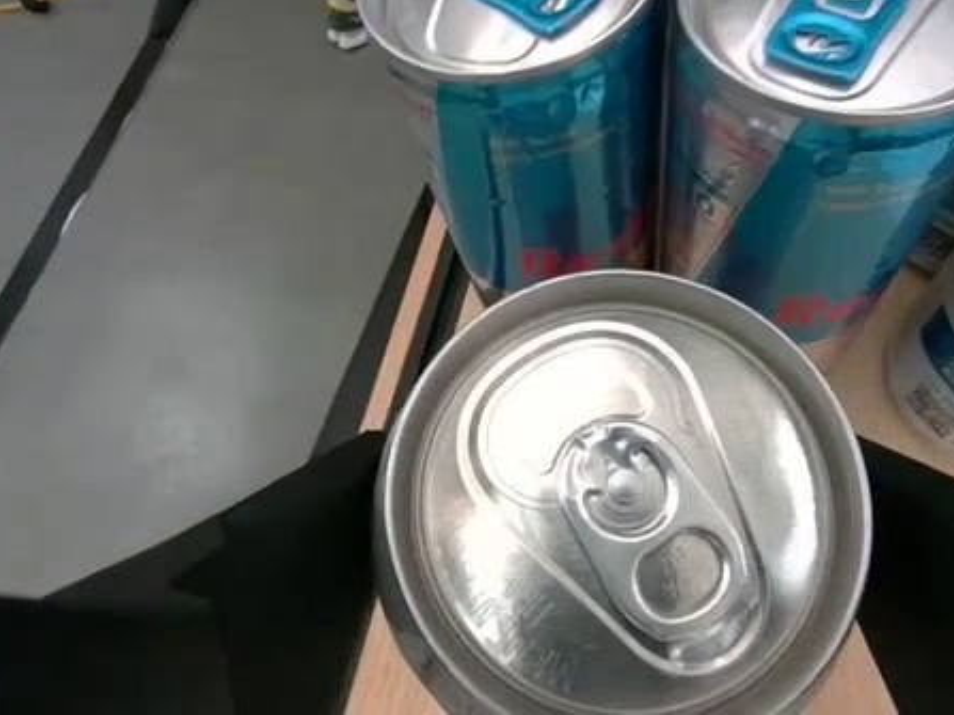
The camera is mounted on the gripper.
[request] What planar nudge makes the fingers point straight at the silver-topped can @ <515, 28>, in millimeters? Count right and up as positive.
[reply] (-12, 64)
[request] Tell me the distance from the camera to the silver-topped can @ <515, 28>. Measure in millimeters.
[reply] 107
